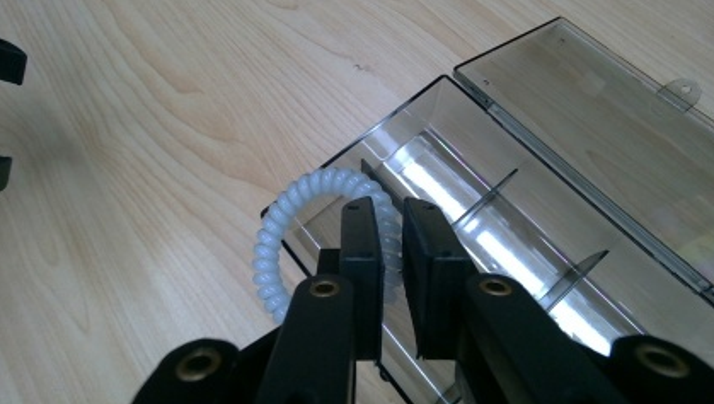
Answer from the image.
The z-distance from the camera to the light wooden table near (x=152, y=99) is 258 millimeters.
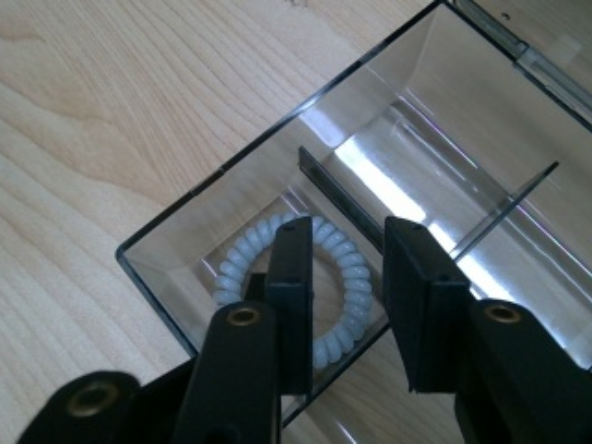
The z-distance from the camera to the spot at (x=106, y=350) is 143 millimeters.
